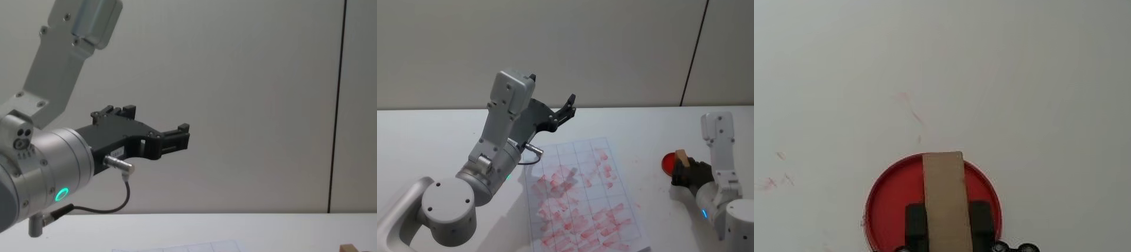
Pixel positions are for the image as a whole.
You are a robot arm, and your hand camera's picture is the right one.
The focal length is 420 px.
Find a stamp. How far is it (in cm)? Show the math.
Pixel: (948, 221)
Opposite edges: (926, 212), (967, 209)
Size in pixels = √((967 - 926)² + (212 - 209)²) = 41 px
Real size ≈ 1.7 cm
Depth = focal length × real size / size in pixels = 420 × 1.7 / 41 = 17.4 cm
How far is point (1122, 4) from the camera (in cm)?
30.8
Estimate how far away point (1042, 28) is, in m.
0.293
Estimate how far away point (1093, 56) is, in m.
0.283
